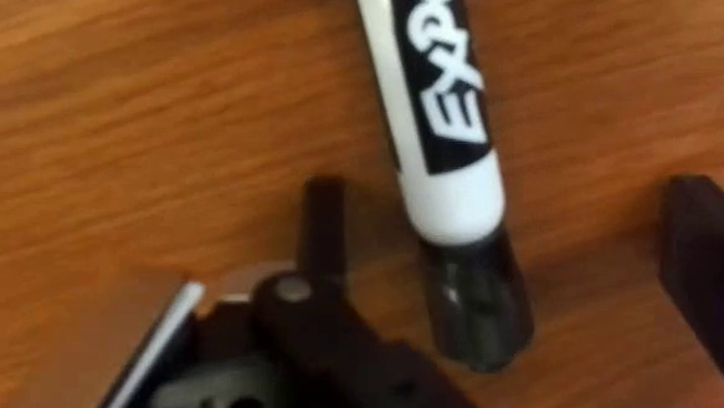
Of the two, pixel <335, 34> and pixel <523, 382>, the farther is pixel <523, 382>.
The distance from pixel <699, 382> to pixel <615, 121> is 5.9 cm.
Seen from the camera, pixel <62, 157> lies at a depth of 16.2 cm.
